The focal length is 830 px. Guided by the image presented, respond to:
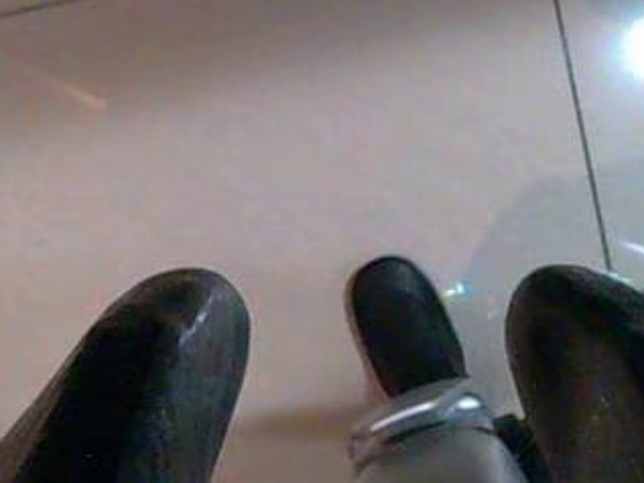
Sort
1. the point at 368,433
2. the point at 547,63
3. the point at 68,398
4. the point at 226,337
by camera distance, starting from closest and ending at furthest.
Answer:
1. the point at 68,398
2. the point at 226,337
3. the point at 368,433
4. the point at 547,63

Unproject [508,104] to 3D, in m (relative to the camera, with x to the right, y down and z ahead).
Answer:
(0.146, -0.109, 0.646)

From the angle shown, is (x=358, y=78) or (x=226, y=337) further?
(x=358, y=78)

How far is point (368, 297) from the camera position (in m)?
0.64

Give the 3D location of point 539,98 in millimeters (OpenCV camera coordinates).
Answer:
(170, -113, 644)

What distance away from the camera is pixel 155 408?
6.9 centimetres

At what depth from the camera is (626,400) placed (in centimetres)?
7.4

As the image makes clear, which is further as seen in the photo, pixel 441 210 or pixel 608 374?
pixel 441 210

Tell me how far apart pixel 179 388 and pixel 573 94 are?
62.0cm

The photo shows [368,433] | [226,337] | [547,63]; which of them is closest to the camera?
[226,337]

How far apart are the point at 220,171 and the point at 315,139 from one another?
82 millimetres

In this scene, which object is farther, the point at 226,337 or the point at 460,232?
the point at 460,232

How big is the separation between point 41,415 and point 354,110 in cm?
59.6

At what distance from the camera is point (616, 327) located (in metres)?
0.08

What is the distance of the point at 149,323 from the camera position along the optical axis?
0.263 ft

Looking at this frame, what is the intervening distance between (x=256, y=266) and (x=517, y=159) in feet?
0.74

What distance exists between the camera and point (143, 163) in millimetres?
666

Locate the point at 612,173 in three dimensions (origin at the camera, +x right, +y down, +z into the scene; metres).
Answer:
(0.228, -0.054, 0.646)

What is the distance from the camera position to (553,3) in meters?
0.64

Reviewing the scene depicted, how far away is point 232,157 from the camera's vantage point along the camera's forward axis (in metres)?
0.66

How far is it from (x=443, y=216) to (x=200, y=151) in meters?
0.20

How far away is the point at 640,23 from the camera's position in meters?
0.64

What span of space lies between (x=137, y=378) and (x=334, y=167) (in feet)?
1.94
